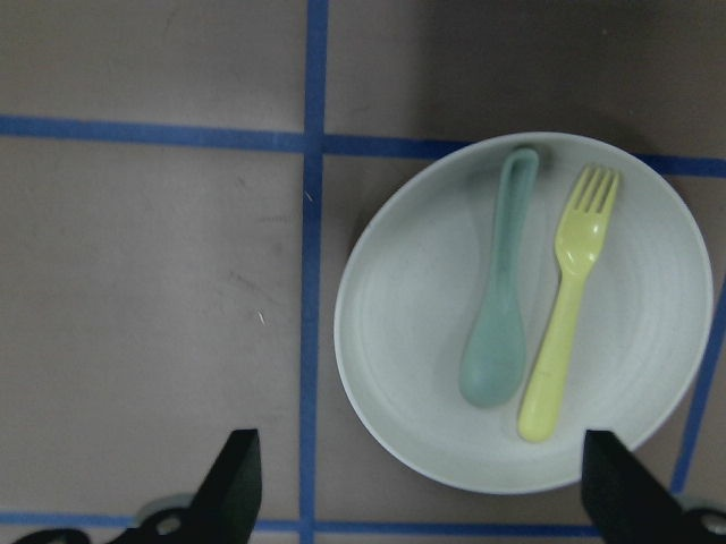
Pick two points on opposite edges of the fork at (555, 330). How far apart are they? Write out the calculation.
Physical size ≈ 16.2 cm
Edge pixels: (527, 439), (599, 166)
Apparent size = √((599 − 527)² + (439 − 166)²) = 282 px
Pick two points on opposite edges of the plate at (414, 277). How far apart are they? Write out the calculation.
Physical size ≈ 20.2 cm
Edge pixels: (354, 407), (691, 216)
Apparent size = √((691 − 354)² + (407 − 216)²) = 387 px
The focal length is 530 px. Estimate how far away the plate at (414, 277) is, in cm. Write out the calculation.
Depth = focal length × physical size ÷ apparent size = 530 × 20.2 ÷ 387 = 27.7 cm
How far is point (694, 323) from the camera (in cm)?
28.8
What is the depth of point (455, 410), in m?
0.325
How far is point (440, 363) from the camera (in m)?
0.315
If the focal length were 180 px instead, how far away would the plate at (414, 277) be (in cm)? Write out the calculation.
Depth = focal length × physical size ÷ apparent size = 180 × 20.2 ÷ 387 = 9.4 cm
